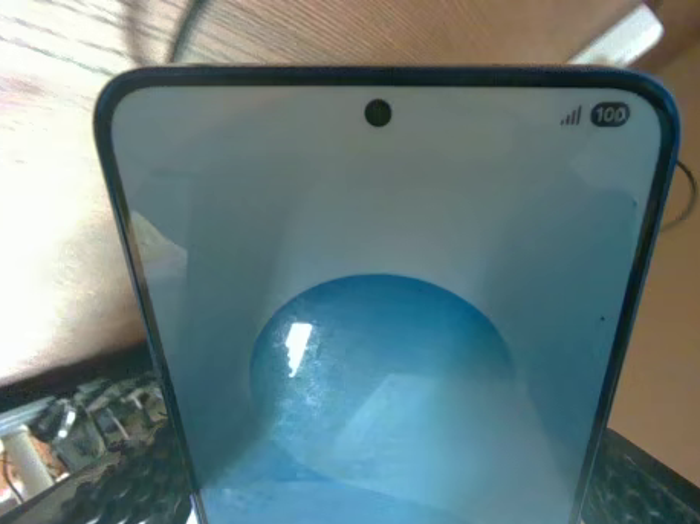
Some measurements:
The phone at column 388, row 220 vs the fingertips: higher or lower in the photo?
higher
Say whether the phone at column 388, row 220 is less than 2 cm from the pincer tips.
no
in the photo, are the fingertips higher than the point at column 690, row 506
yes
